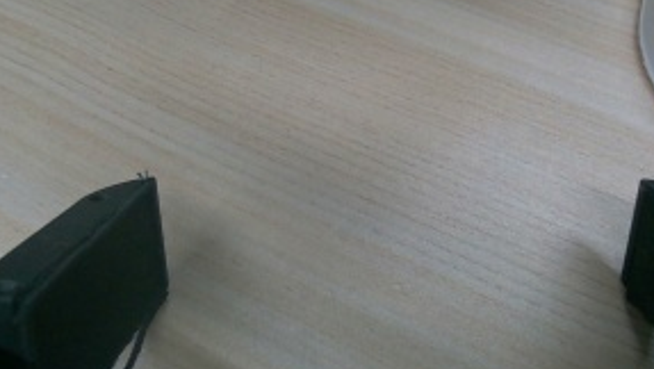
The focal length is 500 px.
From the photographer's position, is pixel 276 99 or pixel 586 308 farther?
pixel 276 99

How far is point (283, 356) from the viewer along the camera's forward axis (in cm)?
9.4

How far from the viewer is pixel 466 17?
127mm

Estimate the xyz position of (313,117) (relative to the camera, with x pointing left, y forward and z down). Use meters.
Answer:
(0.003, 0.116, -0.016)

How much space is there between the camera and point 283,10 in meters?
0.130

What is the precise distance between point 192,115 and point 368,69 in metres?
0.043

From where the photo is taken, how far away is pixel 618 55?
0.394 ft

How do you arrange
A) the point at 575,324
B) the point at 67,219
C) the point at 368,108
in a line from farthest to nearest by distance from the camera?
1. the point at 368,108
2. the point at 575,324
3. the point at 67,219

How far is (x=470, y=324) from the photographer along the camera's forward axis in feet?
0.310

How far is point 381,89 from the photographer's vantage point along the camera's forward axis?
0.118 metres

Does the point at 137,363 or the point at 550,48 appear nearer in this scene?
the point at 137,363

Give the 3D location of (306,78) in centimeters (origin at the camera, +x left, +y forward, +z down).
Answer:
(0.5, 12.0, -2.6)

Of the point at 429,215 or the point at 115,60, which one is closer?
the point at 429,215

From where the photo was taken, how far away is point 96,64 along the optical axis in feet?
0.409

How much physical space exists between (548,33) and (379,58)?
1.76 inches

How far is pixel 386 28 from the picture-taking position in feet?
0.414

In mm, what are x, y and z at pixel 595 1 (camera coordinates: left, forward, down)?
(-73, 128, -50)

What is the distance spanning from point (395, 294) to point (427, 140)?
0.118 ft

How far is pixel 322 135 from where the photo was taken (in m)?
0.114

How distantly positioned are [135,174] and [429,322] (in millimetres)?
70

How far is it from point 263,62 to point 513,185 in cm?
6.6

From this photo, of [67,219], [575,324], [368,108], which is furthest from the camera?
[368,108]

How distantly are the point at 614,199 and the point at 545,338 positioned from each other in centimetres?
3.5
